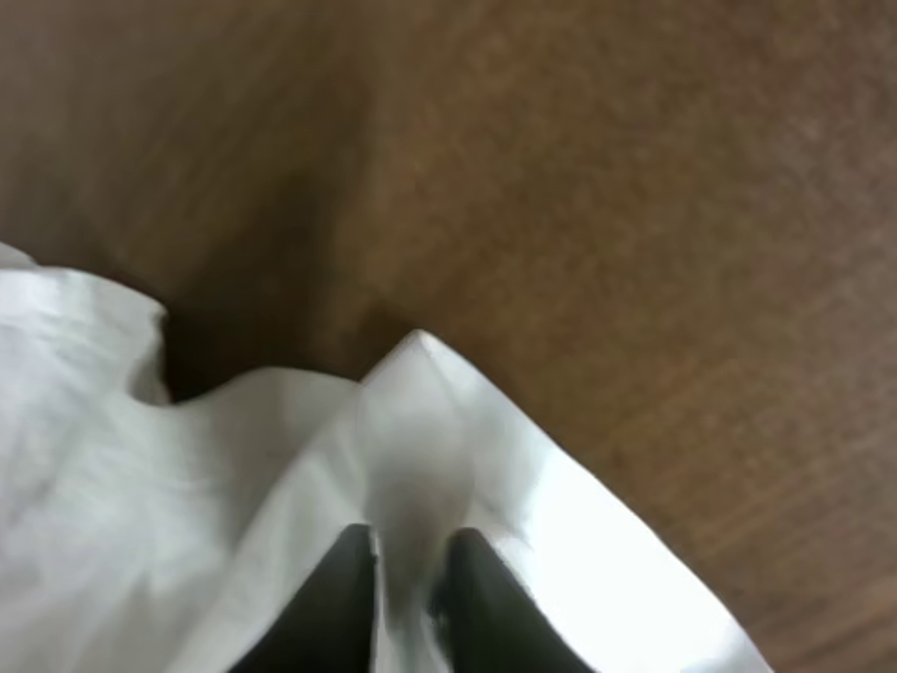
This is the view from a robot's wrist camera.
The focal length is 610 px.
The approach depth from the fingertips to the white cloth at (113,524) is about 61 millimetres.
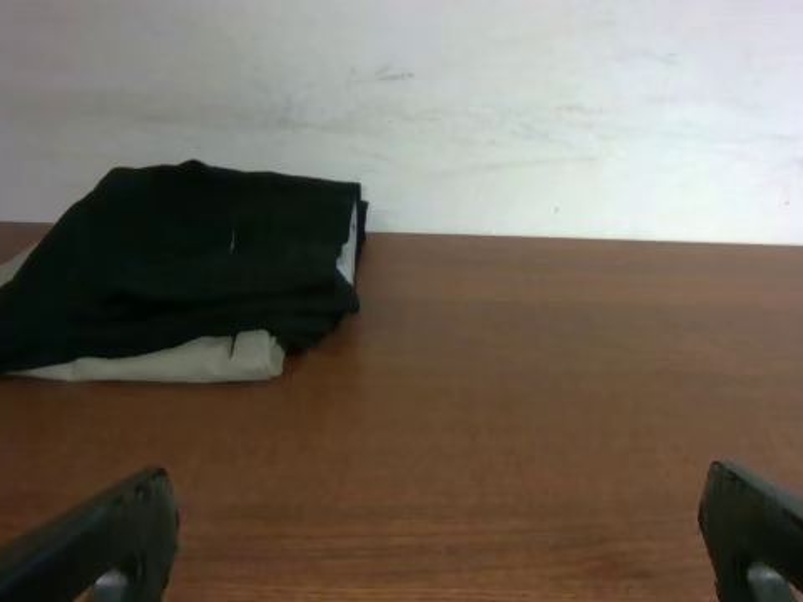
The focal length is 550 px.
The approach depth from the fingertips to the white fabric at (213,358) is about 244 millimetres.
